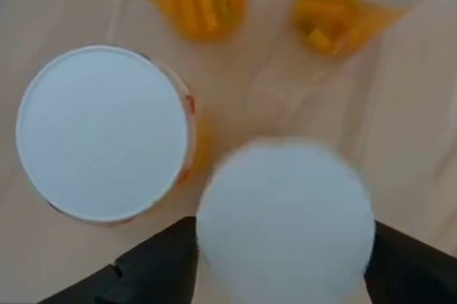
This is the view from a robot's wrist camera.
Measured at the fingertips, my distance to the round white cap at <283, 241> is 0.011 meters.
